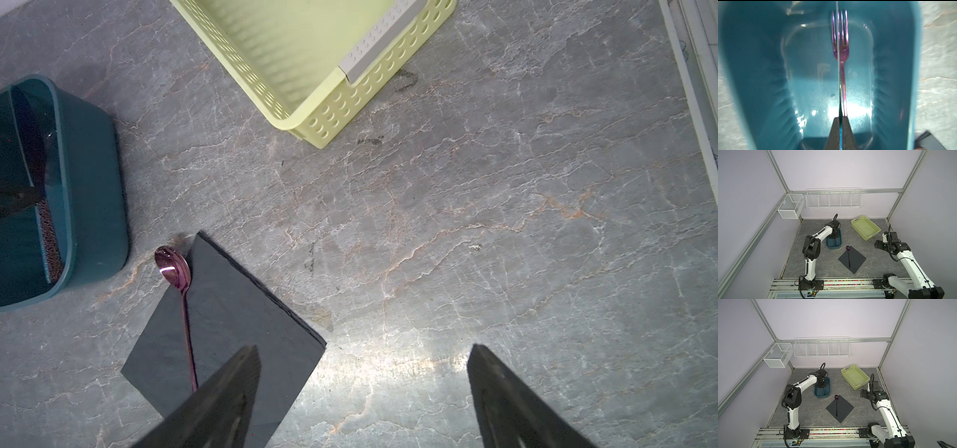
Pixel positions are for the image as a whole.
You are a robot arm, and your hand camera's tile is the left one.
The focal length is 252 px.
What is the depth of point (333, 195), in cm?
27.1
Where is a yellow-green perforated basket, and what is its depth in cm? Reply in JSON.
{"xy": [326, 116], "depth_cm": 22.8}
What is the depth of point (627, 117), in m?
0.217
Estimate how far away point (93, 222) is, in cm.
28.8
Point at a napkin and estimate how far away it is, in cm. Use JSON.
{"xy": [232, 329], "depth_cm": 28.5}
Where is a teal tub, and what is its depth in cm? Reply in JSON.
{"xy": [88, 194], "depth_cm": 29.0}
